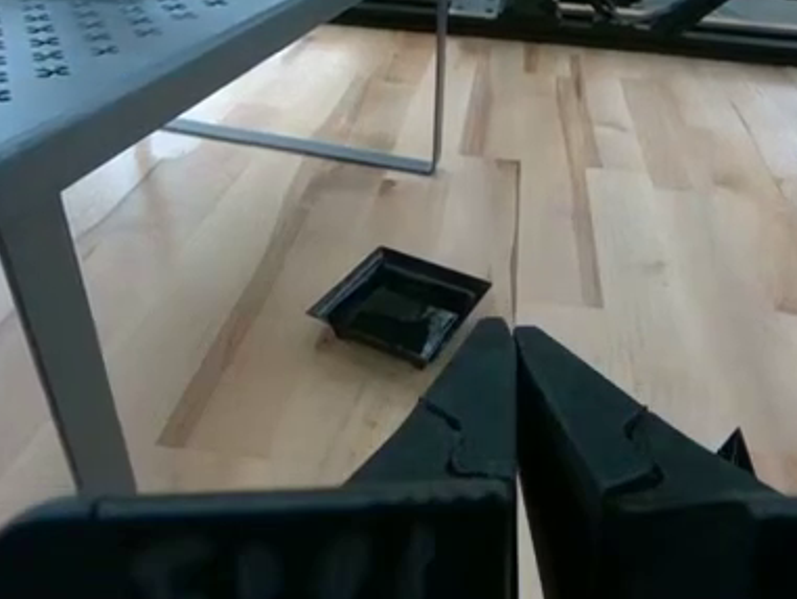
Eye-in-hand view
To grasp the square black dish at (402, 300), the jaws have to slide left.
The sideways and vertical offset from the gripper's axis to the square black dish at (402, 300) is 3.7 centimetres left and 8.5 centimetres down.
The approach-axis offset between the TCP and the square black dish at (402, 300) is 19.9 centimetres.
